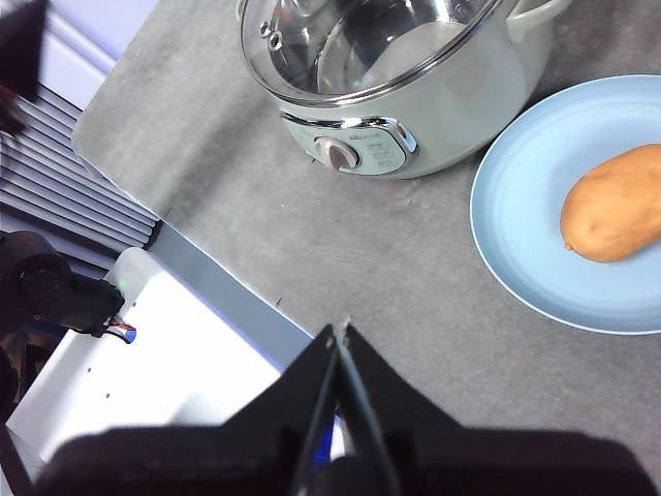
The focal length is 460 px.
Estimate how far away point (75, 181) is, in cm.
145.1
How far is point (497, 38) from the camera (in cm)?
31.8
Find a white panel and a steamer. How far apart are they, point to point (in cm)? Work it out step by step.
White panel: at (155, 362), depth ≈ 52.3 cm
Steamer: at (413, 93), depth ≈ 32.3 cm
Offset across the image ≈ 34.8 cm
Depth offset = 52.3 - 32.3 = 20.0 cm
Total distance = √(offset across the image² + depth offset²) = √(34.8² + 20.0²) = 40.1 cm
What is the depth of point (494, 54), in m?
0.33
